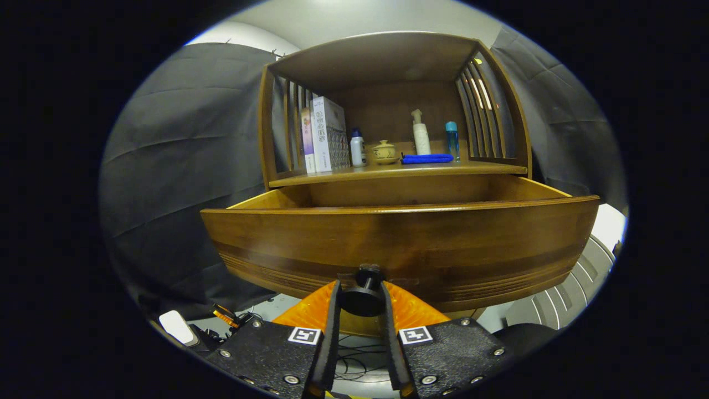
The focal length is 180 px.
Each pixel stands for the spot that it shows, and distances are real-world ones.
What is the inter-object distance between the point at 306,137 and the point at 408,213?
1.615 feet

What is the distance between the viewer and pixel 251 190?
896 mm

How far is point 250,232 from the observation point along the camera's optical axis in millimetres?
176

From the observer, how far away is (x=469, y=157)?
549mm

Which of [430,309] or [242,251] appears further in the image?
[242,251]

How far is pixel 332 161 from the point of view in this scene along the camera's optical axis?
48.8 cm

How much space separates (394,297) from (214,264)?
1.053 m

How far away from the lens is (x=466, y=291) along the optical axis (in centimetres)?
13.6

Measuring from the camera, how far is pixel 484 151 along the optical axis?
421mm

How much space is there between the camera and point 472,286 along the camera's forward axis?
13.3 cm

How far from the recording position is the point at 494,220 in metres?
0.108

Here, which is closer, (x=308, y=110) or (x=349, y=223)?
(x=349, y=223)

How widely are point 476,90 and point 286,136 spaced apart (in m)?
0.580

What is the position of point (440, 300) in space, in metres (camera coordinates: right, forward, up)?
(0.080, 0.145, -0.107)

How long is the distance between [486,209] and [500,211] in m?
0.013

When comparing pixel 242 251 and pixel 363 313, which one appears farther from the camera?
pixel 242 251

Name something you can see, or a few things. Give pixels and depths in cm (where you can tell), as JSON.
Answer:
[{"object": "folded blue cloth", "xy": [427, 158], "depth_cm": 45.3}, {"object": "countertop", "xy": [476, 165]}, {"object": "ceramic lidded cup", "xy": [385, 152], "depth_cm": 51.5}, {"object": "small white bottle", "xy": [358, 148], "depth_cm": 52.2}, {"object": "wooden drawer", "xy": [399, 244], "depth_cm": 13.5}, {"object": "blue bottle", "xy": [452, 139], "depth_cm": 48.3}]

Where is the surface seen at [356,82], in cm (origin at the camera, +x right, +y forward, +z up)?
(-1.2, 51.7, 52.5)
